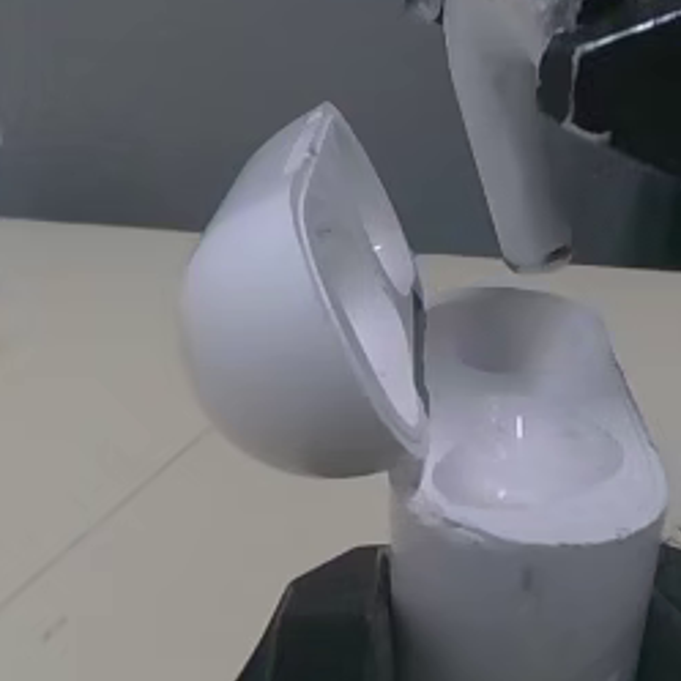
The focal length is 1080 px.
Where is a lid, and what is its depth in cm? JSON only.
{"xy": [299, 299], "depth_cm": 6.7}
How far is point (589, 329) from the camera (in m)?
0.09
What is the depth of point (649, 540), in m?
0.08
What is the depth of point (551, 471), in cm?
7.8
